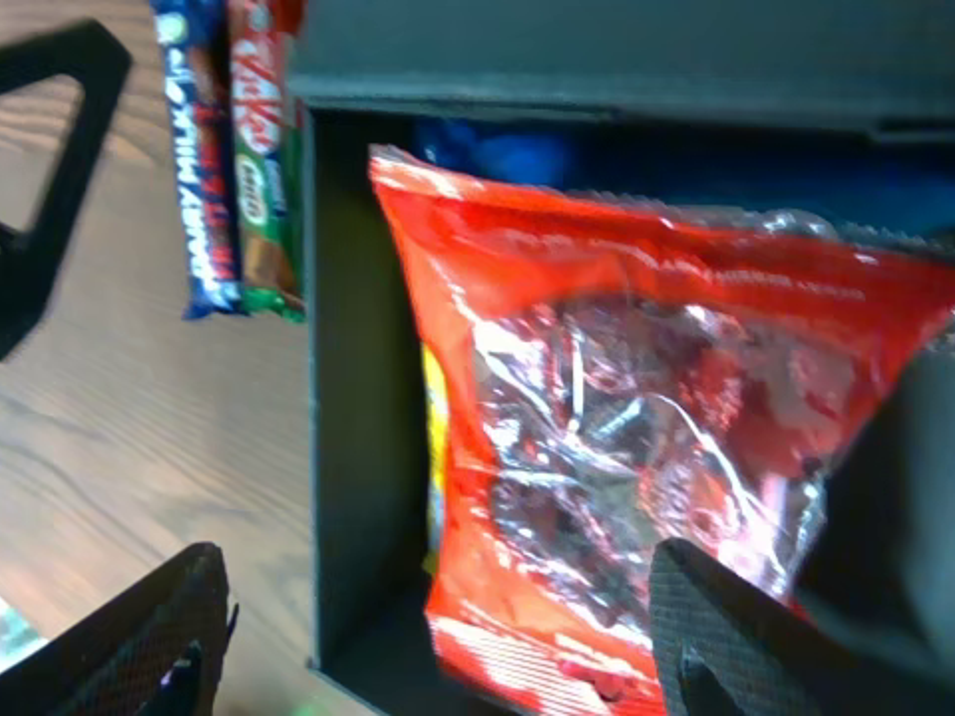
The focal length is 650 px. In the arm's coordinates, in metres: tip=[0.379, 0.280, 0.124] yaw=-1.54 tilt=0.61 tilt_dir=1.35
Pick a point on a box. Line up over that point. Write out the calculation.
Box: at (858, 70)
Where the gripper would land: (582, 452)
Error right in the image ≈ 0.039 m
Error up in the image ≈ 0.074 m
Image right, in the arm's axes = (cos(yaw), sin(yaw)) = (cos(-1.54), sin(-1.54)) = (0.031, -1.000)
Image up, in the arm's axes = (-sin(yaw), cos(yaw)) = (1.000, 0.031)
Move = error right × image right + error up × image up = 0.039 × (0.031, -1.000) + 0.074 × (1.000, 0.031) = (0.075, -0.037) m
New position = tip + move = (0.379, 0.280) + (0.075, -0.037) = (0.454, 0.243) m
Distance to move = √(0.075² + (-0.037)²) = 0.084 m
Already lined up (within 0.02 m)? 0.084 ≥ 0.02, so no
